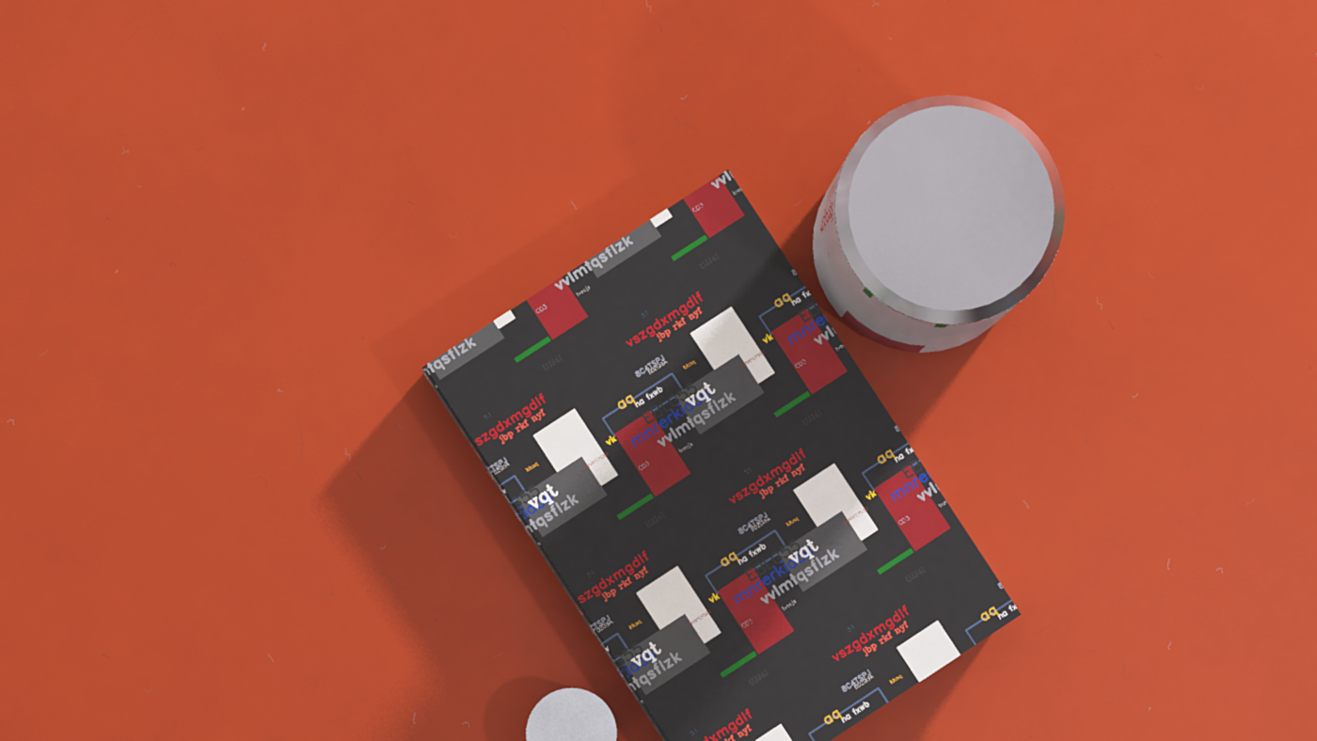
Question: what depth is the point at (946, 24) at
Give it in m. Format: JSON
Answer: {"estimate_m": 1.50}

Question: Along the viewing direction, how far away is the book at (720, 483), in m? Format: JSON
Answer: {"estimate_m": 1.46}

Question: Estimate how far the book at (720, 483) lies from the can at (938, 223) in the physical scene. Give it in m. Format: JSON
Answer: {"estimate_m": 0.13}

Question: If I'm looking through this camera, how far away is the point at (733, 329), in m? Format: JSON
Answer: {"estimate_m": 1.46}

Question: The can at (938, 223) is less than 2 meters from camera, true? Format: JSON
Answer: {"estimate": true}

